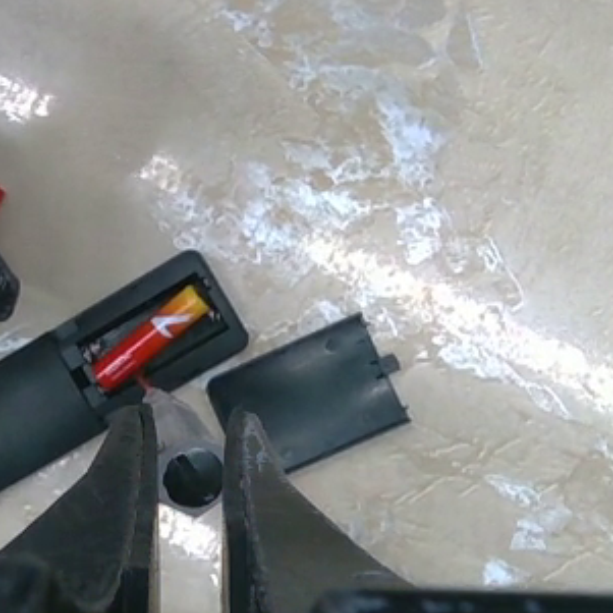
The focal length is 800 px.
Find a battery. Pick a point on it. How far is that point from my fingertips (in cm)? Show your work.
Where the fingertips would meet: at (193, 430), depth ≈ 14.9 cm
Battery: at (143, 343), depth ≈ 25.7 cm
Forward = object depth − fingertip depth = 25.7 − 14.9 = 10.8 cm
Right of the fingertips ≈ -1.7 cm
Down from the fingertips ≈ -1.5 cm
Straight-line distance = √(forward² + right² + down²) = √(10.8² + (-1.7)² + (-1.5)²) = 11.0 cm
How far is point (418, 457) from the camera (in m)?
0.26
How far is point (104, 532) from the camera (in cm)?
8.9
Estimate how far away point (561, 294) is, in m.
0.26
